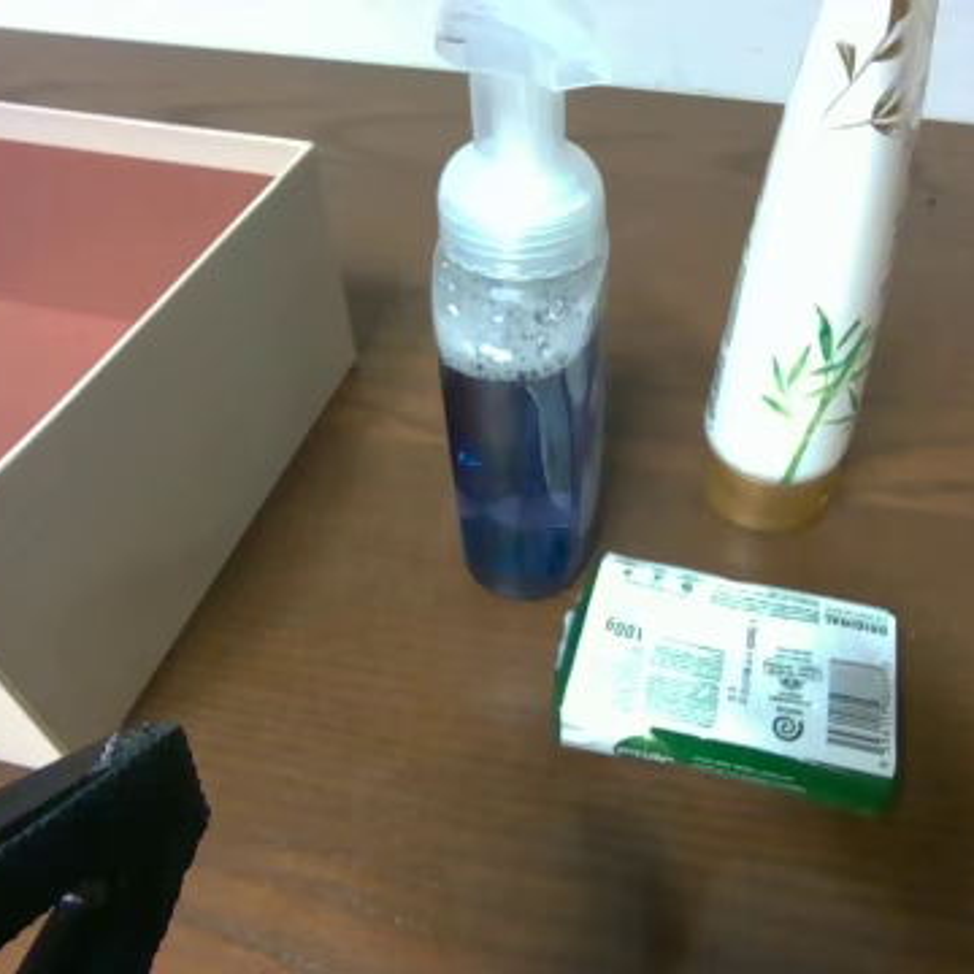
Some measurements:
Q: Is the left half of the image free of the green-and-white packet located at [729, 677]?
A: yes
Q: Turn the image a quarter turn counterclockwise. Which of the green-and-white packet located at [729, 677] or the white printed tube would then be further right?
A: the green-and-white packet
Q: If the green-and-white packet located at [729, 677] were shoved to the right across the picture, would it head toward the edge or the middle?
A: the edge
